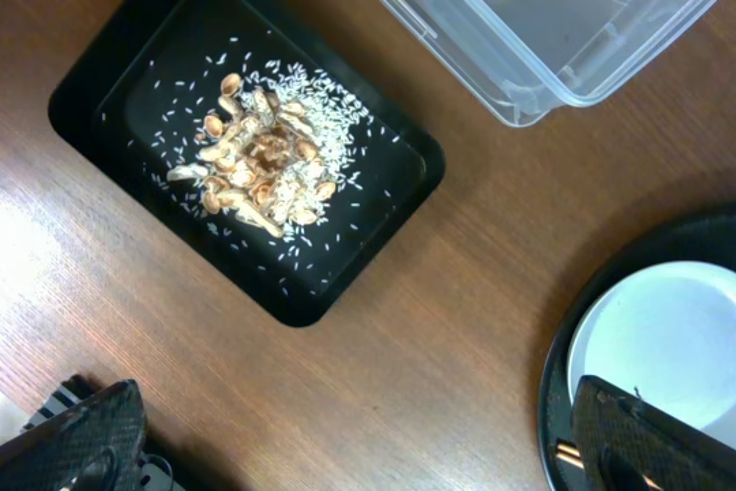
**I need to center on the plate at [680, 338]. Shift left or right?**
right

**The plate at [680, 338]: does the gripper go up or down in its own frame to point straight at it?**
down

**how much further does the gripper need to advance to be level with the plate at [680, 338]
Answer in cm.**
24.0

